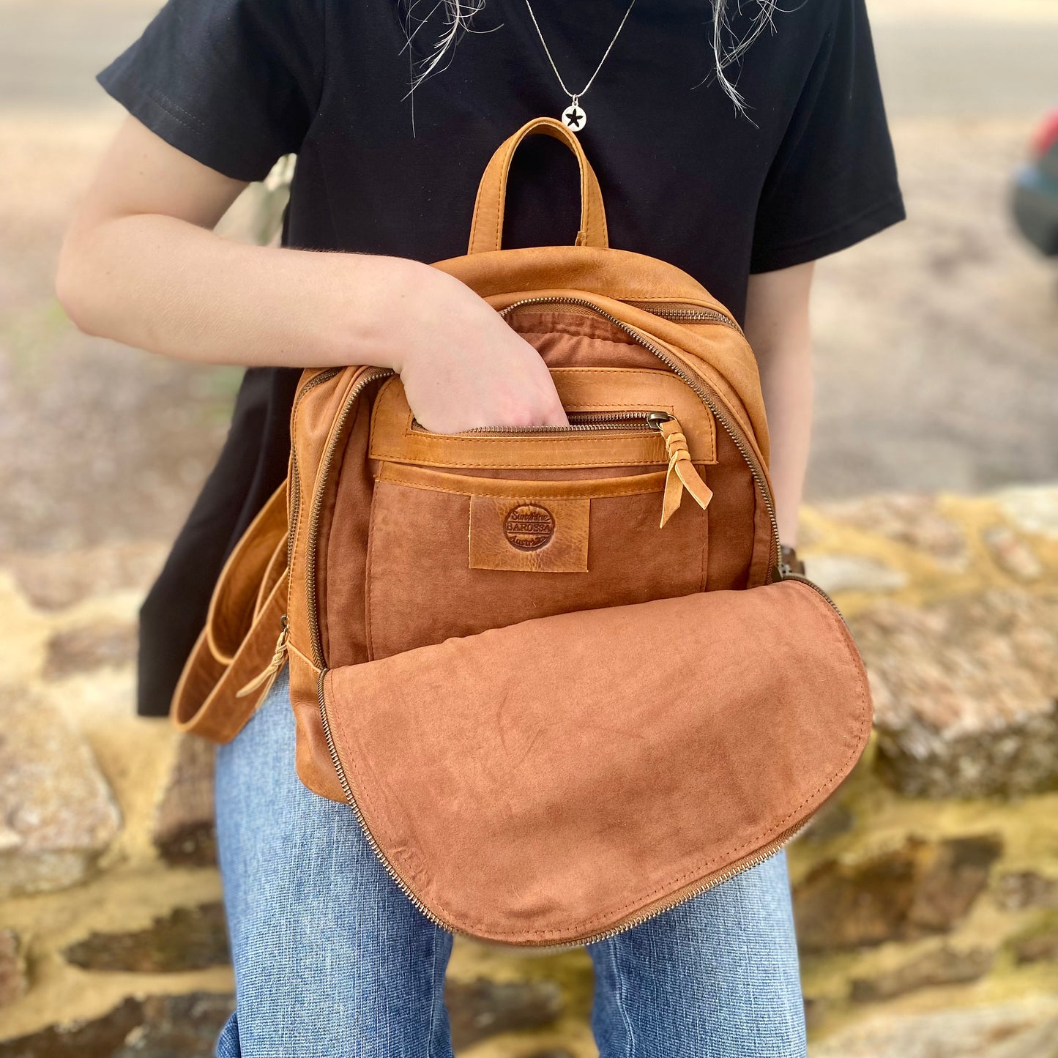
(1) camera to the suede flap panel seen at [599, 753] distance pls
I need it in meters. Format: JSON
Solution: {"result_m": 0.850}
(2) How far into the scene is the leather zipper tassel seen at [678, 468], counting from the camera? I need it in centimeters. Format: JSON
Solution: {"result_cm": 86.4}
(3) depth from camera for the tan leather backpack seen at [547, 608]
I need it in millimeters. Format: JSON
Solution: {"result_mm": 892}
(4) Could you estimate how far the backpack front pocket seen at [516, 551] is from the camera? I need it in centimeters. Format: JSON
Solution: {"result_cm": 86.9}
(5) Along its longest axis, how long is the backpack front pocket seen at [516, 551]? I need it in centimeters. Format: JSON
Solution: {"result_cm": 19.6}
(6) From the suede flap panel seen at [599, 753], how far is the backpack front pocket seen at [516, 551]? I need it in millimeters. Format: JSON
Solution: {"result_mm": 123}
